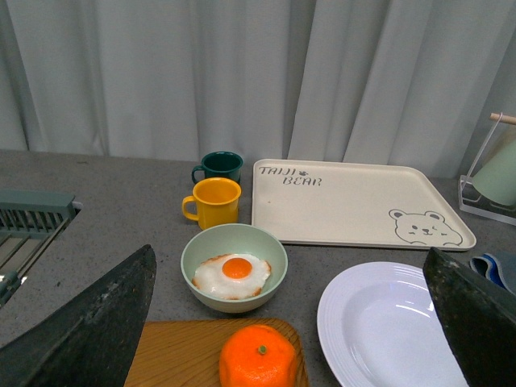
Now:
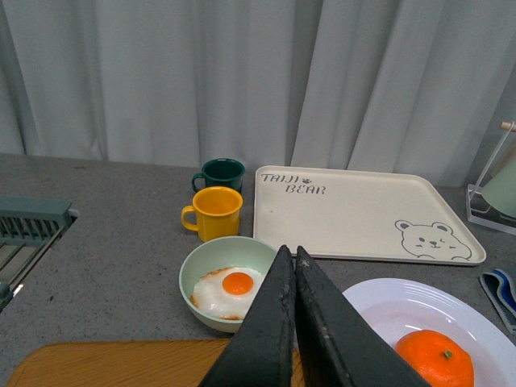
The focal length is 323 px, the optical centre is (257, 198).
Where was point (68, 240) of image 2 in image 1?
[72, 231]
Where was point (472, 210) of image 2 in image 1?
[464, 200]
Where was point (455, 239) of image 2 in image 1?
[447, 227]
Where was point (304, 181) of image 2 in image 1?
[301, 173]
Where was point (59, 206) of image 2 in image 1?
[63, 199]
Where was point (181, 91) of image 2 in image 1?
[180, 86]
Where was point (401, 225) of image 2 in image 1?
[395, 214]
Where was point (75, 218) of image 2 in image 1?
[78, 210]
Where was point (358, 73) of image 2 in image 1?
[352, 67]
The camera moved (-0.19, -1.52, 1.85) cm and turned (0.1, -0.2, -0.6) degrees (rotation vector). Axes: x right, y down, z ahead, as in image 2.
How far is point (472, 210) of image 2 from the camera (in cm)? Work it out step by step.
Same point in image 1: (464, 200)
Lens distortion: small
Without the rotation = (464, 200) rotated by (-0.1, 0.2, 0.6) degrees = (466, 203)
Parallax in y = 203 - 210 = -7 px, too small to triangulate
Estimated depth ~ 62.3 cm
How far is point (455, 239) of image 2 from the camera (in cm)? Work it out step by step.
Same point in image 1: (447, 227)
Lens distortion: small
Without the rotation = (447, 227) rotated by (-0.1, 0.2, 0.6) degrees = (448, 230)
Parallax in y = 230 - 239 = -9 px, too small to triangulate
Estimated depth ~ 55.8 cm
